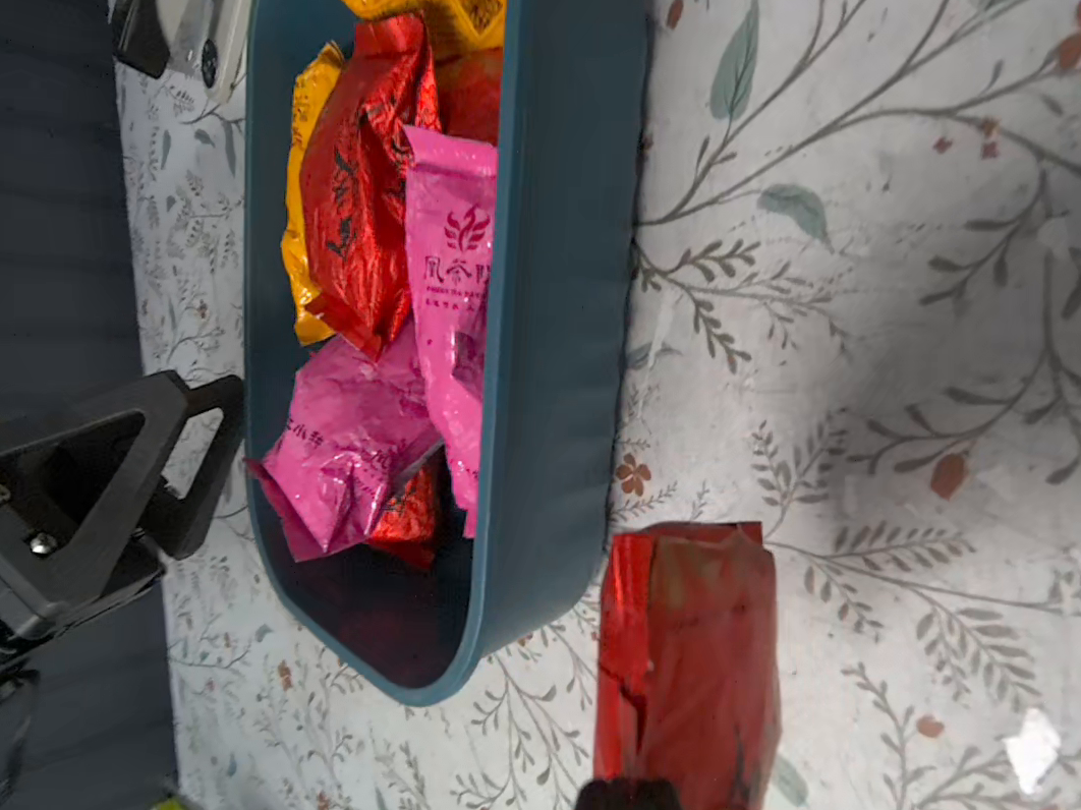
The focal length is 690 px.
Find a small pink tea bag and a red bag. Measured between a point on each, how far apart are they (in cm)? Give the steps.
Small pink tea bag: at (350, 449), depth ~ 22.9 cm
Red bag: at (350, 173), depth ~ 22.1 cm
Difference across the image ~ 8.3 cm
Depth difference = 22.9 - 22.1 = 0.8 cm
Distance = sqrt(difference across the image**2 + depth difference**2) = sqrt(8.3**2 + 0.8**2) = 8.3 cm
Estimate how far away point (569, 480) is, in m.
0.22
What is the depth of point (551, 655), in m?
0.27
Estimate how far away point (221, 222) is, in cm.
46.7
